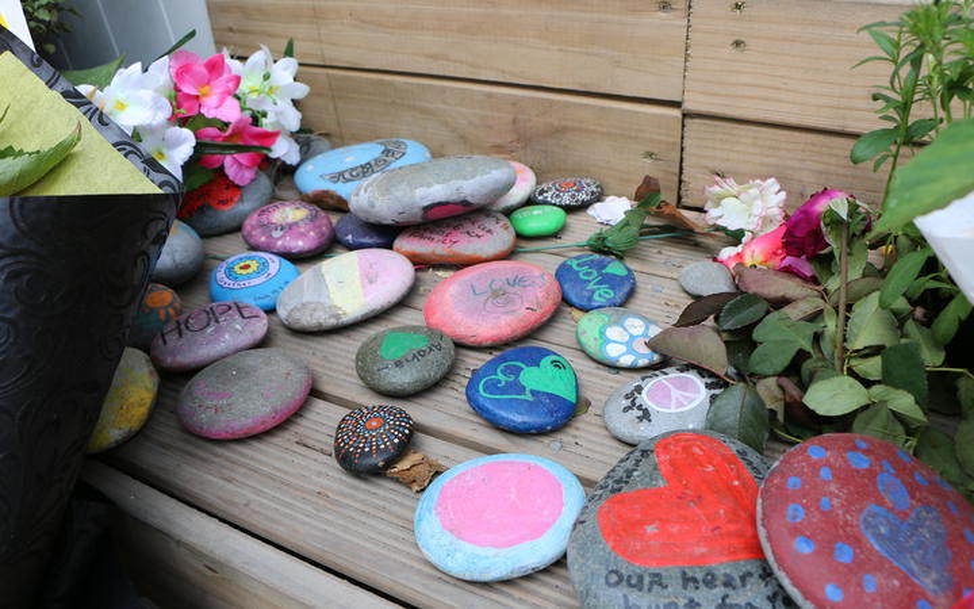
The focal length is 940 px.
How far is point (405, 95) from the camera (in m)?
0.962
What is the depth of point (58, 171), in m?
0.556
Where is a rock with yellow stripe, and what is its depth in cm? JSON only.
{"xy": [345, 290], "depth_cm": 73.6}
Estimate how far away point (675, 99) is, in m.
0.815
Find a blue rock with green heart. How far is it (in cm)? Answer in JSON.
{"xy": [525, 390], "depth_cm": 63.1}
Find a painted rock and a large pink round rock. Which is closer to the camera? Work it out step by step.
Painted rock: pixel (498, 517), depth ≈ 55.7 cm
Large pink round rock: pixel (493, 302), depth ≈ 70.7 cm
Compare the depths: 55.7 < 70.7
Closer: painted rock
